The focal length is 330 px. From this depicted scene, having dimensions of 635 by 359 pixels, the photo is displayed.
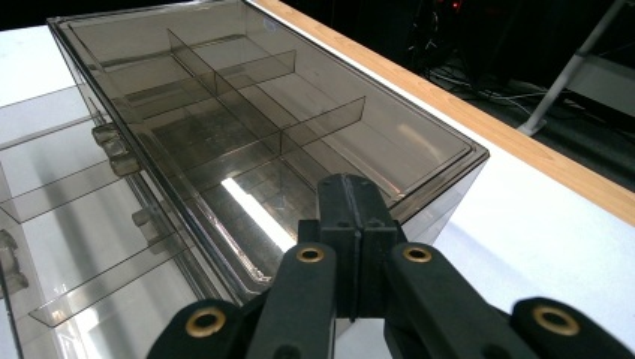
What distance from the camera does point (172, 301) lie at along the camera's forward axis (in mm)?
192

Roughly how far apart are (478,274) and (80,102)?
378mm

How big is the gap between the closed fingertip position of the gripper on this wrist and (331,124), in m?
0.09

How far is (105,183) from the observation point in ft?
0.81

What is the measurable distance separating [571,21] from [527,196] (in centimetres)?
189.4

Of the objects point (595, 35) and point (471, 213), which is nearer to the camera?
point (471, 213)

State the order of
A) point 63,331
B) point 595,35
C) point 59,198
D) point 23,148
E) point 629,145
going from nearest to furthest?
1. point 63,331
2. point 59,198
3. point 23,148
4. point 595,35
5. point 629,145

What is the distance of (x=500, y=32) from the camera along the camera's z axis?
1569 mm

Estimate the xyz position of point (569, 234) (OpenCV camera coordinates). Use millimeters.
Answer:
(203, 44, 259)

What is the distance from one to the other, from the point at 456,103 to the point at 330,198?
380mm

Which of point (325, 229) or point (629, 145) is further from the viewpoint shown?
point (629, 145)

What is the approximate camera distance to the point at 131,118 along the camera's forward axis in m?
0.14

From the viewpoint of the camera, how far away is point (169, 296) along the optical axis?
194 mm

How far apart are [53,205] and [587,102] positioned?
2159mm

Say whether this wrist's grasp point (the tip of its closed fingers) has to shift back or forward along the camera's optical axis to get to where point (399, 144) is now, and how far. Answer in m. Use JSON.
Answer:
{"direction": "forward", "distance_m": 0.081}

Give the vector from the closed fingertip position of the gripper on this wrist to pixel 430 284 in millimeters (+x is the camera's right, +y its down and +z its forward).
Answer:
(12, 13, -53)

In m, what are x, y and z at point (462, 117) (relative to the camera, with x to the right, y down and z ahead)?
(0.174, -0.074, 0.391)

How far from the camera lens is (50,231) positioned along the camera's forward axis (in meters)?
0.21

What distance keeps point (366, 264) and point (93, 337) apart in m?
0.18

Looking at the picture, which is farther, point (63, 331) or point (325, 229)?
point (63, 331)

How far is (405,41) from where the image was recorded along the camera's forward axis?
5.224 ft

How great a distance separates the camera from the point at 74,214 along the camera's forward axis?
0.740ft

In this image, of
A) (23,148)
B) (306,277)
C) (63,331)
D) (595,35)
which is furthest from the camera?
(595,35)

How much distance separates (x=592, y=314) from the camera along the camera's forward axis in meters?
0.21

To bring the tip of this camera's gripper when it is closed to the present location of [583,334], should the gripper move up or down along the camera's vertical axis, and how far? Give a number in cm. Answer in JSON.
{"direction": "down", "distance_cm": 1.7}

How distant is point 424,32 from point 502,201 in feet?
5.71

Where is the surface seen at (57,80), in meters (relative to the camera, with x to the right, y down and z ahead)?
(-0.267, -0.102, 0.332)
